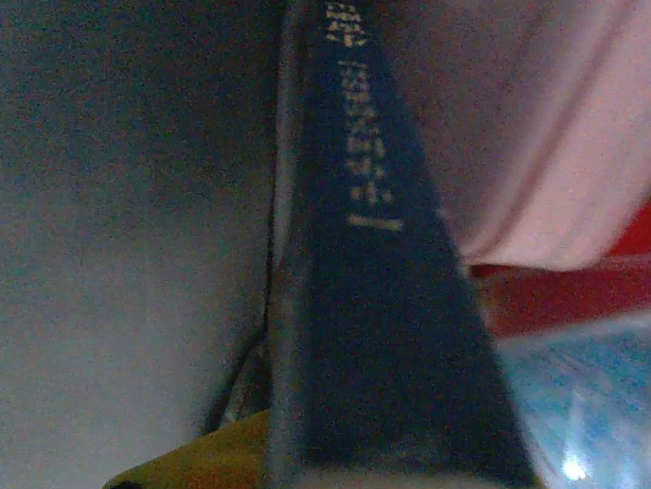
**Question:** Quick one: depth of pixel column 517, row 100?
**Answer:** ~7.9 cm

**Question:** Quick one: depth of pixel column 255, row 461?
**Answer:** ~7.1 cm

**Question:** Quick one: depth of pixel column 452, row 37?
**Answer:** ~9.2 cm

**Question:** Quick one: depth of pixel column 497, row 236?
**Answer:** ~8.8 cm

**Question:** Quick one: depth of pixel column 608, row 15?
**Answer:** ~7.0 cm

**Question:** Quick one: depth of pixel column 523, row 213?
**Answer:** ~8.5 cm

